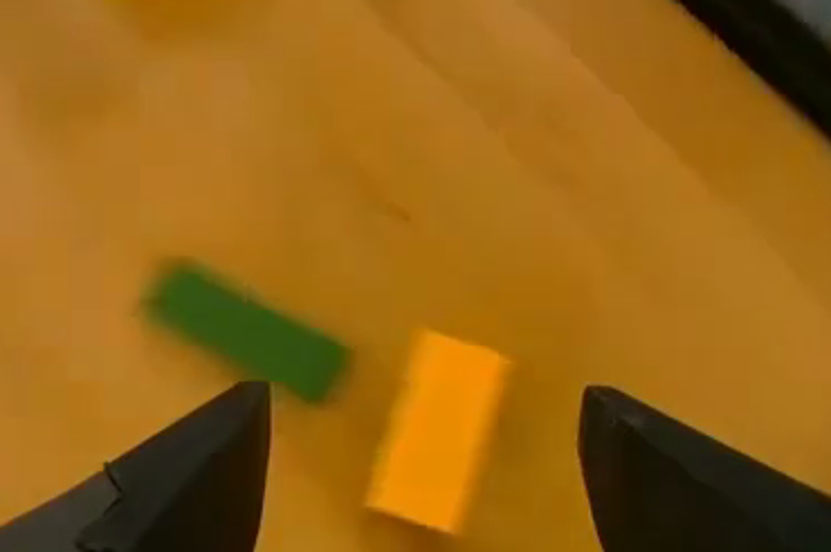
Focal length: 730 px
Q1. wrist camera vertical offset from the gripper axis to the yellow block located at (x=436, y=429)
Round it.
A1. 8 centimeters down in the wrist view.

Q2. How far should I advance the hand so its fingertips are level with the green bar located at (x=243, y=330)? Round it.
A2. Estimated 17 centimeters.

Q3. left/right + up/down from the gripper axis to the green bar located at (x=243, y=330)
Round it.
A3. Move the gripper 6 centimeters left and 6 centimeters down.

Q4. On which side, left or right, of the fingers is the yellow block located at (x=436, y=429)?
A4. Right, that's it.

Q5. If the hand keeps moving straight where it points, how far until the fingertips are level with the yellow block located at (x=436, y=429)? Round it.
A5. About 13 centimeters.

